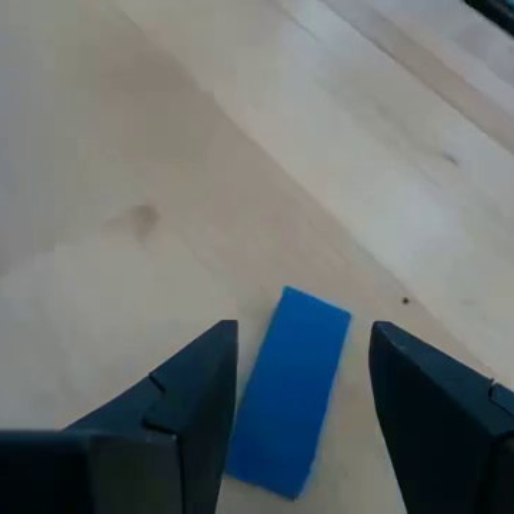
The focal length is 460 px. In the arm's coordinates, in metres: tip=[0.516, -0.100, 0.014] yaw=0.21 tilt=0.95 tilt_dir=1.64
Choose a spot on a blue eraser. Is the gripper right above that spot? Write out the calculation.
Blue eraser: pixel (289, 389)
Going straight down, the gripper lands at: (295, 360)
Gap right in the picture ≈ -0.003 m
Gap up in the picture ≈ -0.008 m
Picture right, in the arm's axes = (cos(yaw), sin(yaw)) = (cos(0.21), sin(0.21)) = (0.978, 0.208)
Picture up, in the arm's axes = (-sin(yaw), cos(yaw)) = (-0.208, 0.978)
Move = gap right * picture right + gap up * picture up = -0.003 * (0.978, 0.208) + (-0.008) * (-0.208, 0.978) = (-0.001, -0.008) m
Target = tip + move = (0.516, -0.100) + (-0.001, -0.008) = (0.515, -0.108) m
Length of the move = sqrt((-0.001)^2 + (-0.008)^2) = 0.008 m
Lined up (within 0.02 m)? 0.008 < 0.02, so yes
